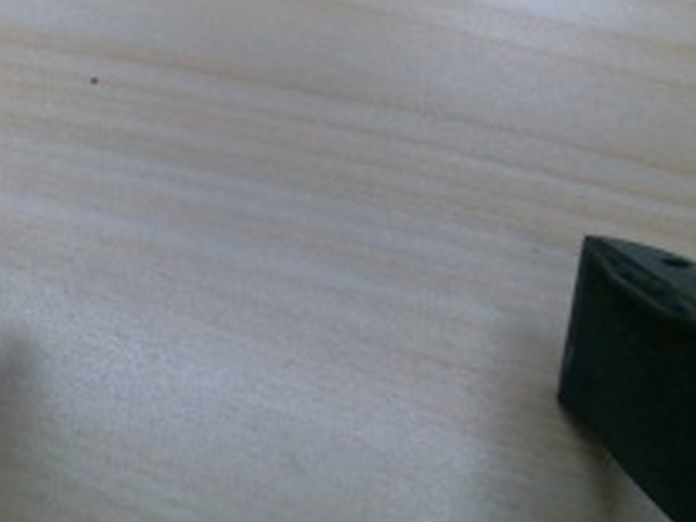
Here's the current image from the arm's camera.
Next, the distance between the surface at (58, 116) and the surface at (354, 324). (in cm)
6.0

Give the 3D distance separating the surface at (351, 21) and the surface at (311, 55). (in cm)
1.1

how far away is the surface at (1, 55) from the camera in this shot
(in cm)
11.9

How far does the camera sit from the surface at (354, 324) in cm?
10.8

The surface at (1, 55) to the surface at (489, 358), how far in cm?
9.5

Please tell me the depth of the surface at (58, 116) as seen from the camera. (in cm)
11.6

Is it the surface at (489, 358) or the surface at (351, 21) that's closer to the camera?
surface at (489, 358)

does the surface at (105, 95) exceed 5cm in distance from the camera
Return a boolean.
True

